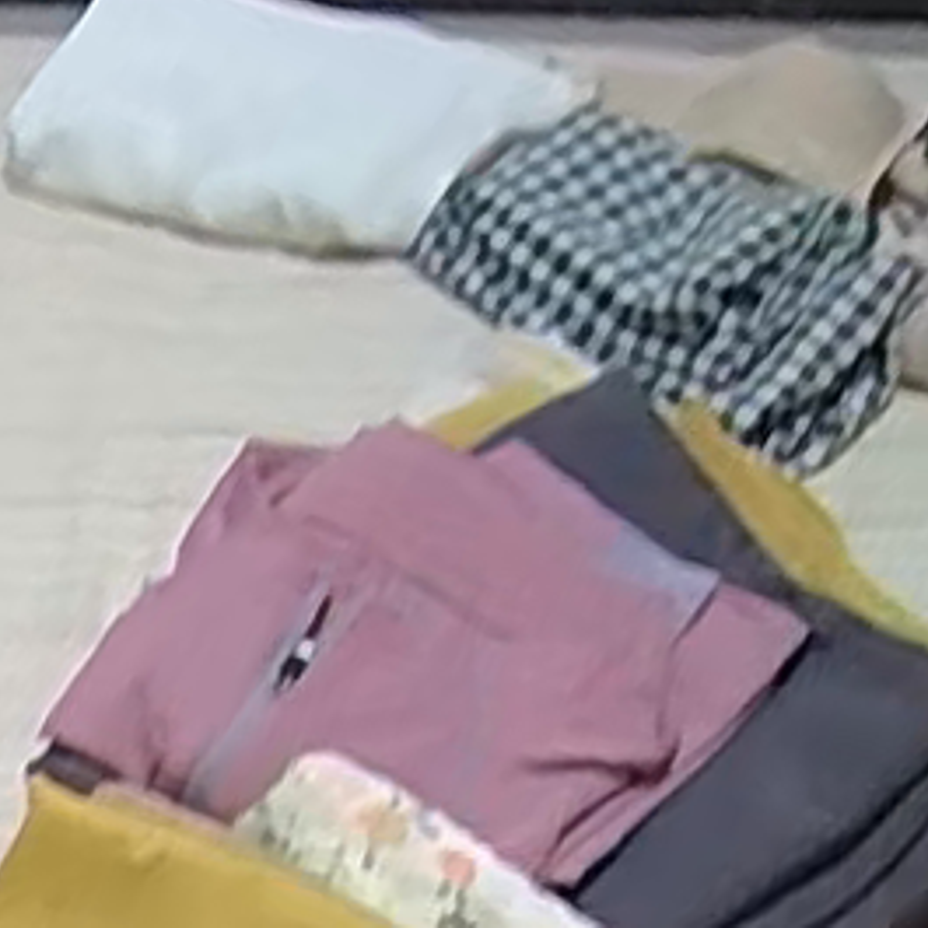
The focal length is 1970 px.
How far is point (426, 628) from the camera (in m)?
0.683
